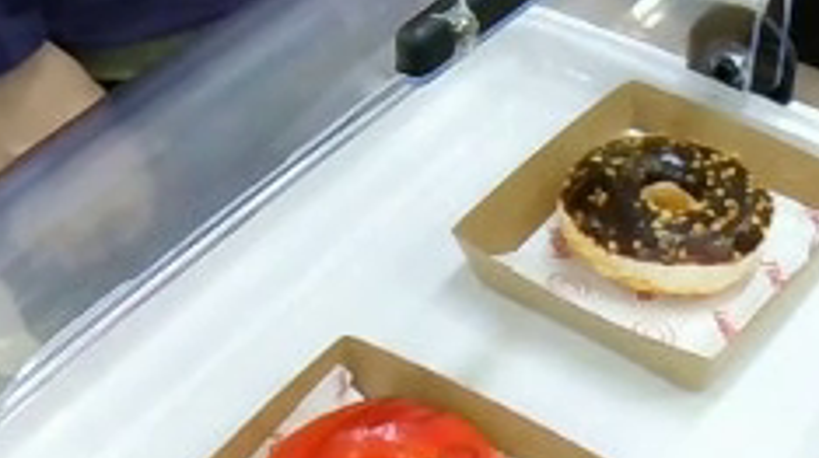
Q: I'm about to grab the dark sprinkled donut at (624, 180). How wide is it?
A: Just about 9.6 cm.
